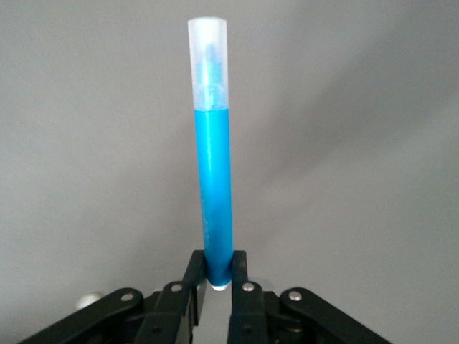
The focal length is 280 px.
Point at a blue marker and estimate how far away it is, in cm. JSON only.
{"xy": [208, 31], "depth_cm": 10.3}
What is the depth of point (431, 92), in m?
0.254
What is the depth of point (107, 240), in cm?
27.2
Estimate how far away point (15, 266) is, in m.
0.271
